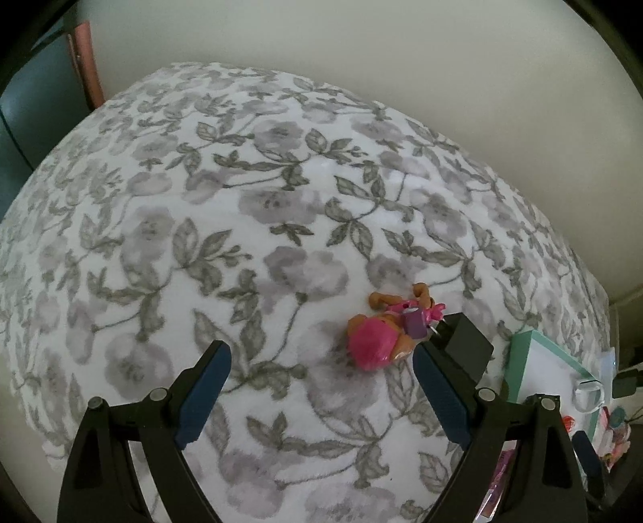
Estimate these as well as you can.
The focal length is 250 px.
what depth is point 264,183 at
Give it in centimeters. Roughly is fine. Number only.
23
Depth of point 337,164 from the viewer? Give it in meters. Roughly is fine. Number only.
0.25
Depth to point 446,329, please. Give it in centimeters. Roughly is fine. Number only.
16
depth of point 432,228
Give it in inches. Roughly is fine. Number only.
9
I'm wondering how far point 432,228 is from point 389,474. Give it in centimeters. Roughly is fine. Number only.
23
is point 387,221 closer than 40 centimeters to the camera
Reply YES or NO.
YES
